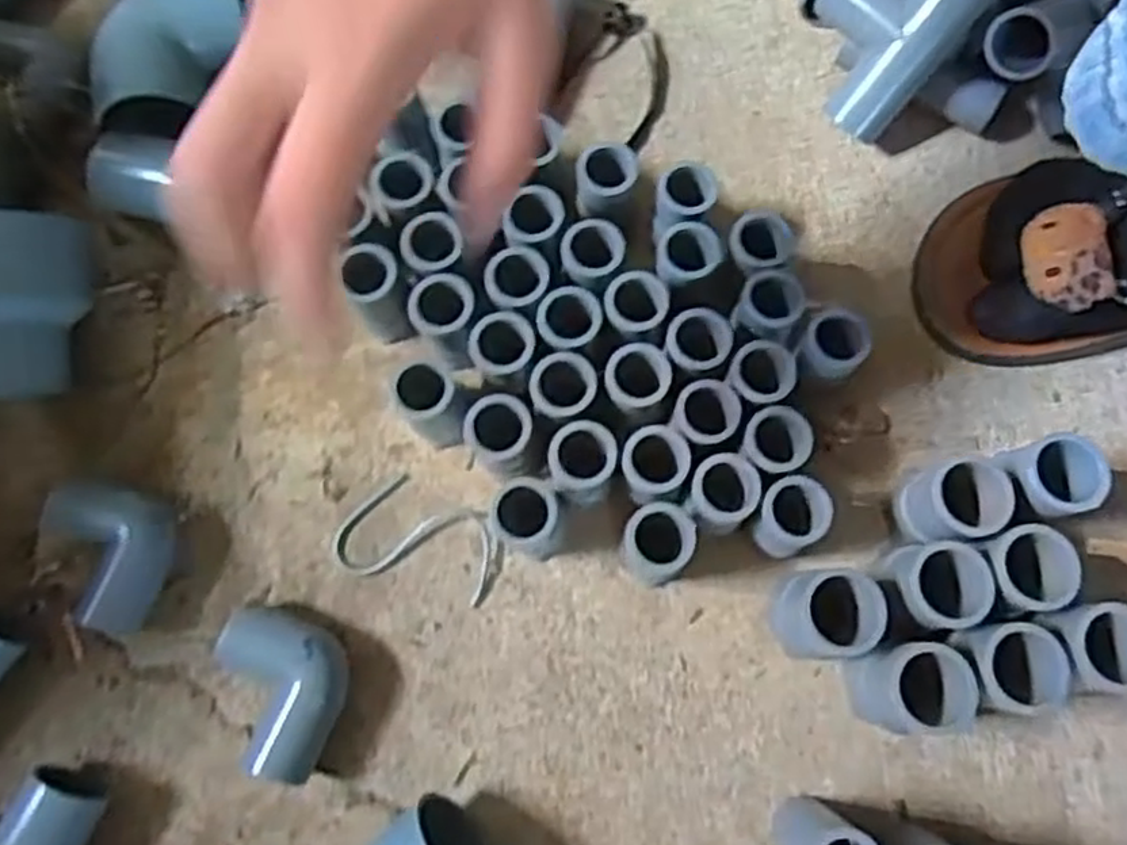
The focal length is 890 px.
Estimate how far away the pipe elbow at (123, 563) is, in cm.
38.9
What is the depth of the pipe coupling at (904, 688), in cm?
36.5
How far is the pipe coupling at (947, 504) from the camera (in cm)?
39.1
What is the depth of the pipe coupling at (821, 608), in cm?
37.4
